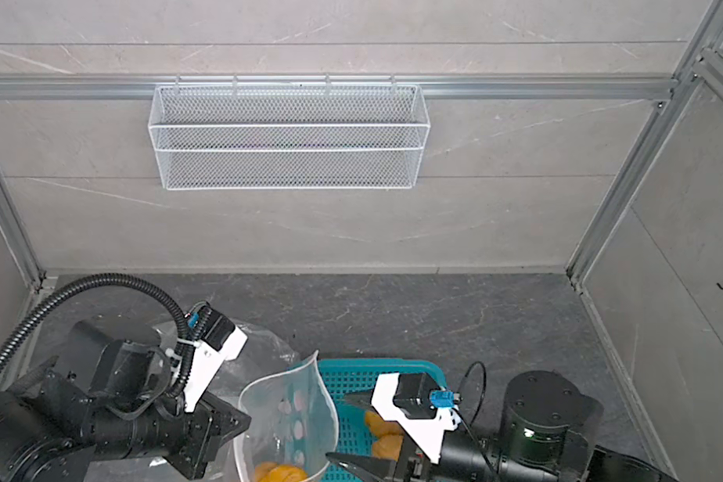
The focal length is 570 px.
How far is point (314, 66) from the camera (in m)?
0.92
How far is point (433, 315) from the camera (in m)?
1.17
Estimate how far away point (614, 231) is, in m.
1.16
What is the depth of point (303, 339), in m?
1.12
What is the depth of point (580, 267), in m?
1.25
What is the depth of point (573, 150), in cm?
106.1
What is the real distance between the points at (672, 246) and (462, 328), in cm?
38.4
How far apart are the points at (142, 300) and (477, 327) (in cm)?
68.8
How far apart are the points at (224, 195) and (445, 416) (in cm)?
75.6
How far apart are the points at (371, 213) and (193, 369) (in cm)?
76.4
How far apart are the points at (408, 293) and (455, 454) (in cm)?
71.5
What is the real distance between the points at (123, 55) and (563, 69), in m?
0.71
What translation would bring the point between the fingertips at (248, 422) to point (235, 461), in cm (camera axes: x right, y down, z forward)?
-1.3, 4.1, -0.2
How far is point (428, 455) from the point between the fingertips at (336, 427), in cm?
10.4
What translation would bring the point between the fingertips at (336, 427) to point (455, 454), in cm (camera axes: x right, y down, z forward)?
10.0, 1.2, -6.6
